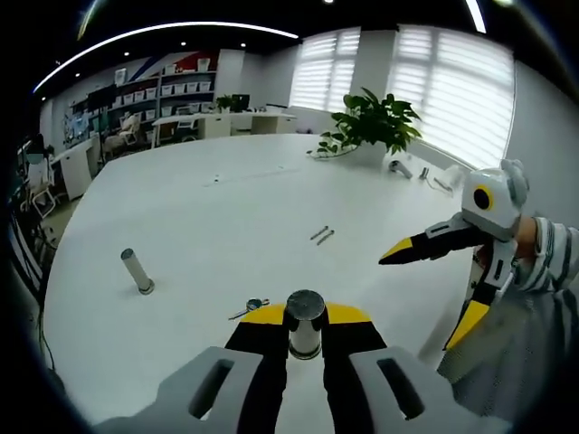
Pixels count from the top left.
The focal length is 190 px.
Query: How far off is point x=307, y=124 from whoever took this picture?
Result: 3.40m
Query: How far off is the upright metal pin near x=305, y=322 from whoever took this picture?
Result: 0.09m
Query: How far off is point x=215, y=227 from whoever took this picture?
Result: 0.31m
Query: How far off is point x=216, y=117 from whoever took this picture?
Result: 2.31m
